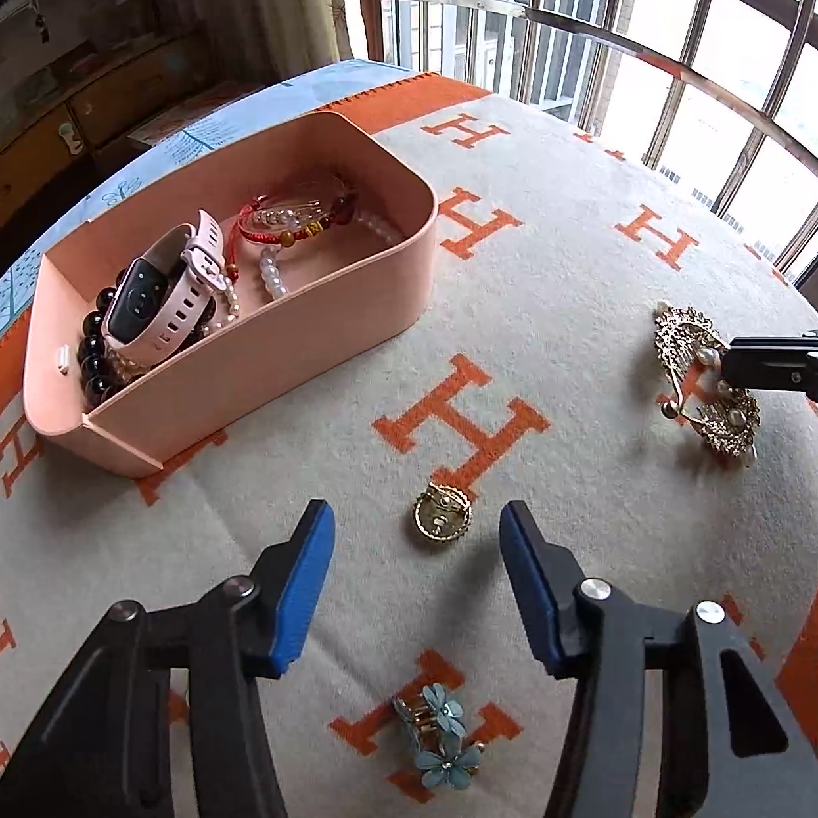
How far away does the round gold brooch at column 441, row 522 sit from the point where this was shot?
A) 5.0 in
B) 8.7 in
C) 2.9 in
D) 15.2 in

A)

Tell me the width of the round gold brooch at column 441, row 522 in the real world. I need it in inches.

0.8 in

